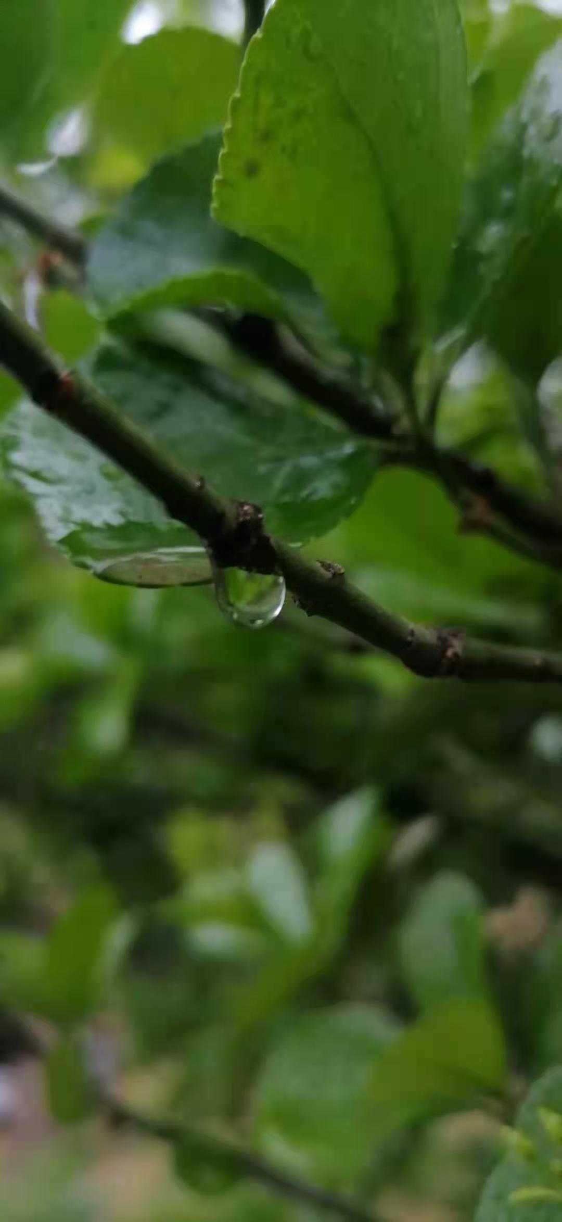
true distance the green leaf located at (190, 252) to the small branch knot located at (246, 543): 6.8 centimeters
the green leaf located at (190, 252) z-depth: 16.7 centimeters
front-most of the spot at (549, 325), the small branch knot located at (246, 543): the small branch knot located at (246, 543)
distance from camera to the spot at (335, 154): 13.3 centimeters
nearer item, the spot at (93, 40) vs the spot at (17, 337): the spot at (17, 337)
